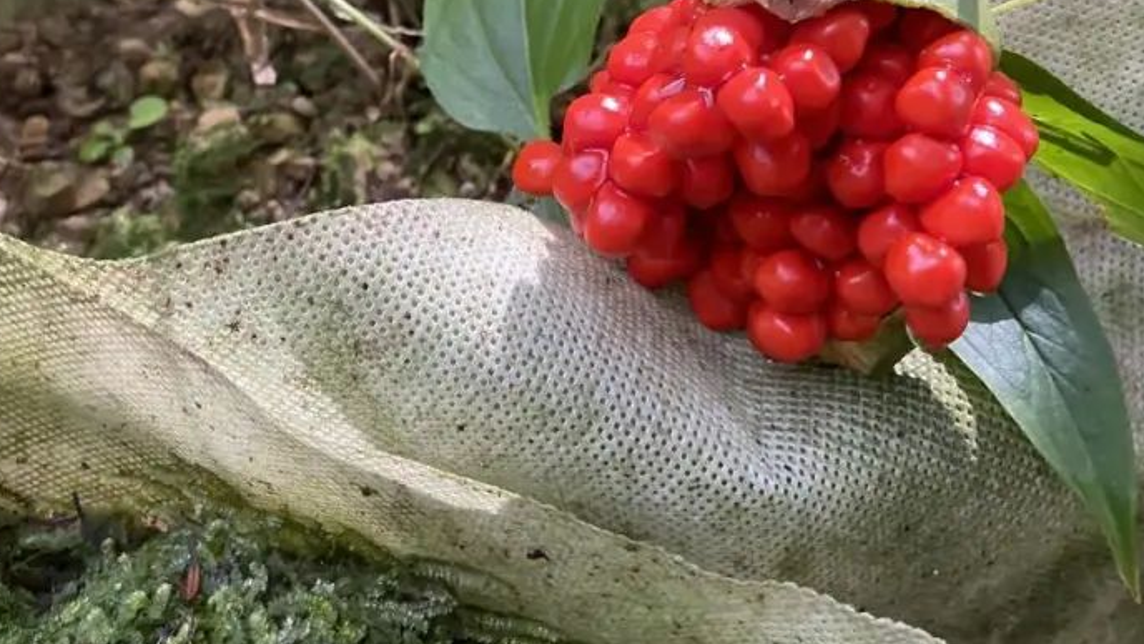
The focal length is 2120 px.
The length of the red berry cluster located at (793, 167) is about 5 cm.
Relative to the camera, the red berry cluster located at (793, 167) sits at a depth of 23 cm.
